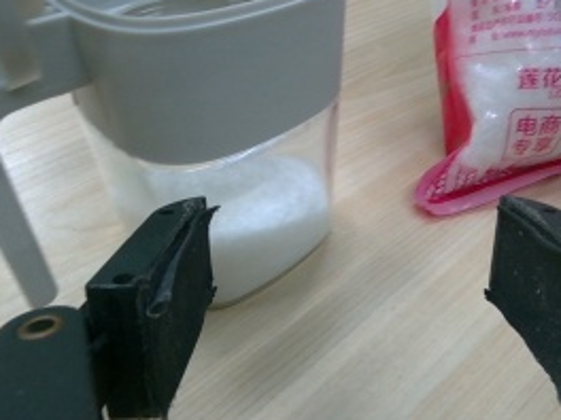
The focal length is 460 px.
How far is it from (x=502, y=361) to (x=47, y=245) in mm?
175

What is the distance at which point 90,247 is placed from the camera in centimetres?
18.9

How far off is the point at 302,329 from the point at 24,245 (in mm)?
89

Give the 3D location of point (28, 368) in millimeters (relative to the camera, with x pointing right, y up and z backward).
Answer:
(-31, -20, -60)

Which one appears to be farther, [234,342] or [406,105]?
[406,105]

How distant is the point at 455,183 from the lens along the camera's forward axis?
19.7 centimetres

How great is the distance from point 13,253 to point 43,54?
57 mm

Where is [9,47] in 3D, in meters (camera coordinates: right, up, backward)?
(-0.052, 0.031, -0.091)

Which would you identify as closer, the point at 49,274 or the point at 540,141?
the point at 49,274

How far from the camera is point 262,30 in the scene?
102 millimetres

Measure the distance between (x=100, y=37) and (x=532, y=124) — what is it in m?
0.174

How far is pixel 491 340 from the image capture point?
6.12 inches

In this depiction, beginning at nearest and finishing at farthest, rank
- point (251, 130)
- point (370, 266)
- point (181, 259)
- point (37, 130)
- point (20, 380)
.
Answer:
point (20, 380) < point (181, 259) < point (251, 130) < point (370, 266) < point (37, 130)

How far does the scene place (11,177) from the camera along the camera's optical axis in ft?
0.726

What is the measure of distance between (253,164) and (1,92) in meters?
0.061

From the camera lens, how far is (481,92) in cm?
19.0

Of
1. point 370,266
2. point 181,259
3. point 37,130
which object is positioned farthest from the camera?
point 37,130

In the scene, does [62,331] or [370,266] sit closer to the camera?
[62,331]

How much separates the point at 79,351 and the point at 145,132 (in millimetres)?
62

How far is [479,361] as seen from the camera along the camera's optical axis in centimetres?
15.0

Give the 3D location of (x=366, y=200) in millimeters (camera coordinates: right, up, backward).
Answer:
(39, 4, -207)

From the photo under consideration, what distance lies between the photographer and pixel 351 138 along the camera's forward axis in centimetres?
24.3

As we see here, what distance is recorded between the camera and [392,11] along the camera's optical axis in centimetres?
38.1
